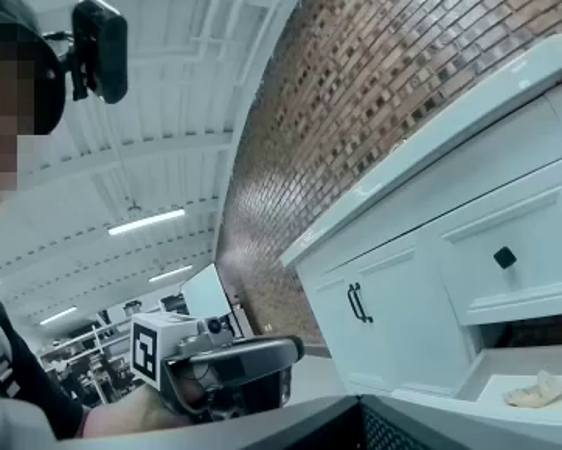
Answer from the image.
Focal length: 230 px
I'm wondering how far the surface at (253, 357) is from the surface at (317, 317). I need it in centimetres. 75 centimetres
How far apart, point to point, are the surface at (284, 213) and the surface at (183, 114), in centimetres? 167 centimetres
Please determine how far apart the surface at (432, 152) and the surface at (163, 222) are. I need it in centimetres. 439 centimetres
